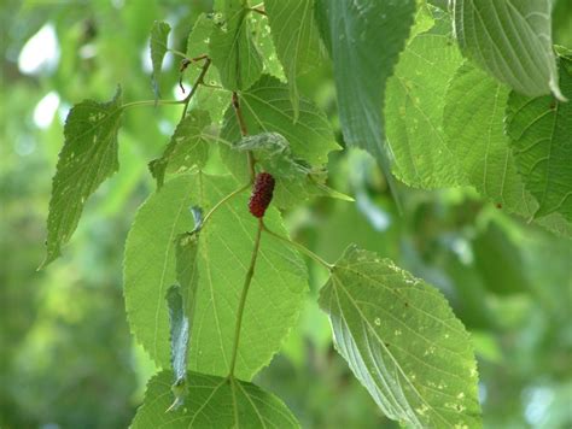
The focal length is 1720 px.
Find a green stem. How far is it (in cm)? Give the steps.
Position in the image: (244, 298)
Edge pixels: (229, 377), (261, 218)
Size in the image = sqrt((261 - 229)**2 + (377 - 218)**2) = 162 px
True size ~ 8.8 cm
Depth = focal length * true size / size in the image = 1720 * 8.8 / 162 = 93.4 cm
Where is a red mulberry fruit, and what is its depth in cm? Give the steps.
Position in the image: (261, 194)
Edge pixels: (255, 216), (267, 172)
Size in the image = sqrt((267 - 255)**2 + (216 - 172)**2) = 46 px
True size ~ 2.3 cm
Depth = focal length * true size / size in the image = 1720 * 2.3 / 46 = 86.0 cm
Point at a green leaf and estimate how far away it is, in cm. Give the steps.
Position in the image: (214, 277)
Edge pixels: (158, 193), (264, 364)
Size in the image = sqrt((264 - 158)**2 + (364 - 193)**2) = 201 px
True size ~ 11.4 cm
Depth = focal length * true size / size in the image = 1720 * 11.4 / 201 = 97.6 cm
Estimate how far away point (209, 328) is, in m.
0.971
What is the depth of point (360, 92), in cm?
73.9
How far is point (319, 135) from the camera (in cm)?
92.8
